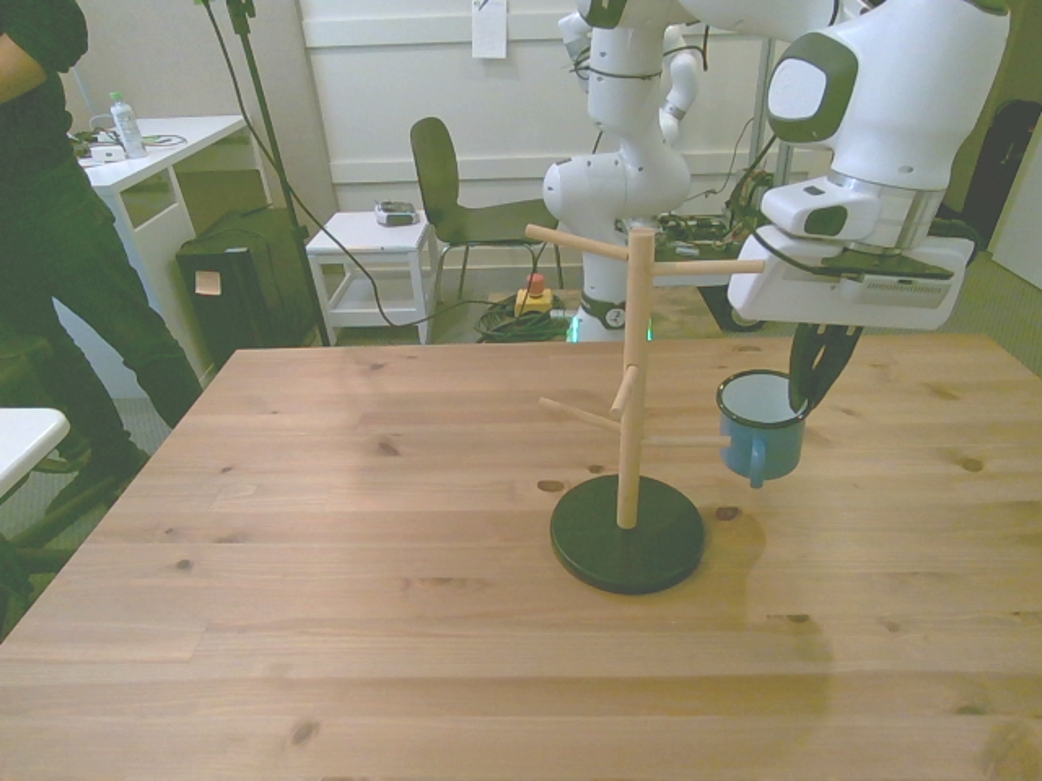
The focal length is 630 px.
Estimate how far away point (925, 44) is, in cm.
43.4
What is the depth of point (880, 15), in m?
0.467
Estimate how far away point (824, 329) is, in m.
0.566
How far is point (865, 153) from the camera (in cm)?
48.1
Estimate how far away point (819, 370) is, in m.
0.594
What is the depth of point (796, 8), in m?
0.643
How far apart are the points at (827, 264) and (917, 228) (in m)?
0.067
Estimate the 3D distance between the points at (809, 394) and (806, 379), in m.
0.023
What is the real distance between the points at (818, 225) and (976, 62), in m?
0.138
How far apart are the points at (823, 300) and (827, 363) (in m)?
0.072
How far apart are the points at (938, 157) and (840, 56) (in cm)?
10.8
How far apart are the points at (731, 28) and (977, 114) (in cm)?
31.3
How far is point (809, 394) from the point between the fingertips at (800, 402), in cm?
1.5
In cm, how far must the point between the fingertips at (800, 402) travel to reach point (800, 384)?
3.2
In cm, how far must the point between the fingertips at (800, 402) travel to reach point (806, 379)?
3.5
